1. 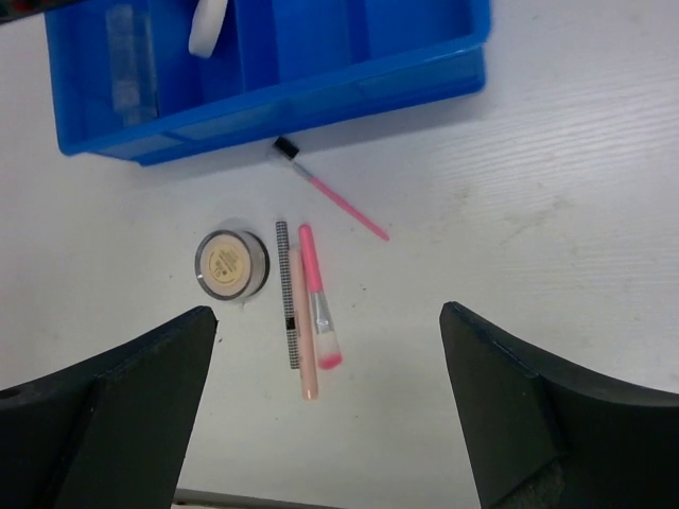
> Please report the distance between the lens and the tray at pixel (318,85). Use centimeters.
26.4cm
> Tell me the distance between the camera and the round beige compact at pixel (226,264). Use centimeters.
36.1cm
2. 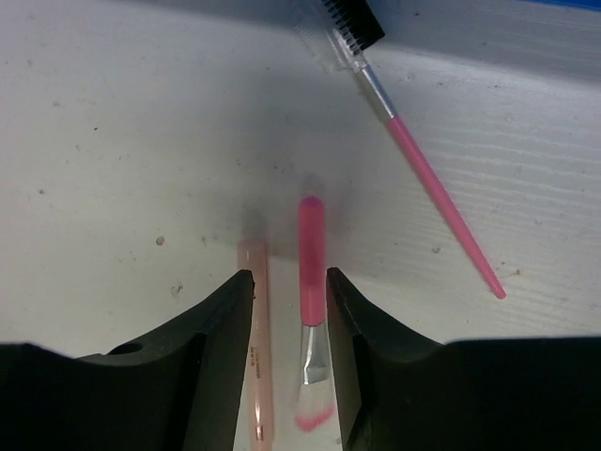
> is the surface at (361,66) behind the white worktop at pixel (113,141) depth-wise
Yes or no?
no
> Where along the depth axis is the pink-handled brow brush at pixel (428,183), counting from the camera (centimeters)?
14.1cm
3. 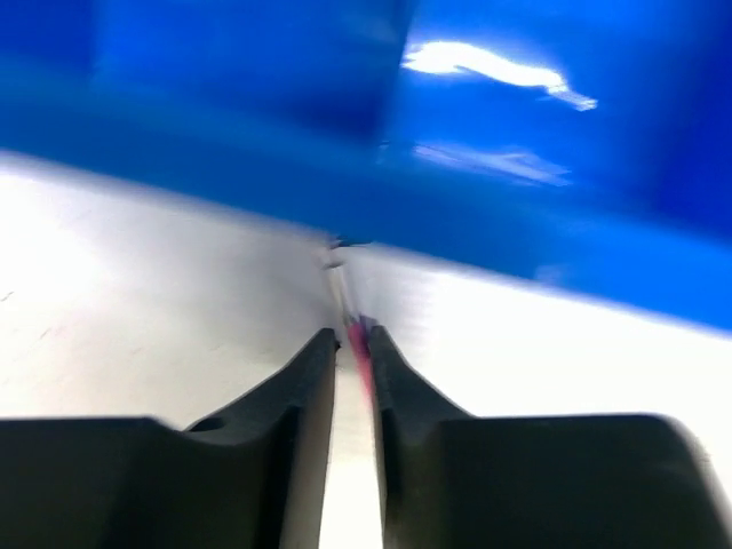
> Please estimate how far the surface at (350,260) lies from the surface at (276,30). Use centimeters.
6.7cm
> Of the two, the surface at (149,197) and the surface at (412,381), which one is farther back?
the surface at (149,197)
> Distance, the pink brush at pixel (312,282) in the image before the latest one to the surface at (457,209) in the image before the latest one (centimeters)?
6.8cm
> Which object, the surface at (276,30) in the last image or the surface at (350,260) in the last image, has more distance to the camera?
the surface at (350,260) in the last image
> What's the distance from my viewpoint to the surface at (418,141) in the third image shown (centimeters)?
12.7cm
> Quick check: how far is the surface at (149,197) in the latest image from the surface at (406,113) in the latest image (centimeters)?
8.1cm
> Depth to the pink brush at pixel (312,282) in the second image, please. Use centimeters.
16.6cm
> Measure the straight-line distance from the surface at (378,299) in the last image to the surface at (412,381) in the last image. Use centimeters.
5.2cm
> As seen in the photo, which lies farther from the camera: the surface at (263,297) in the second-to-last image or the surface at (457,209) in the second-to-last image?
the surface at (263,297) in the second-to-last image
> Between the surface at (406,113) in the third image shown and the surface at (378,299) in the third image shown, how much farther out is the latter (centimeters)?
2.2cm
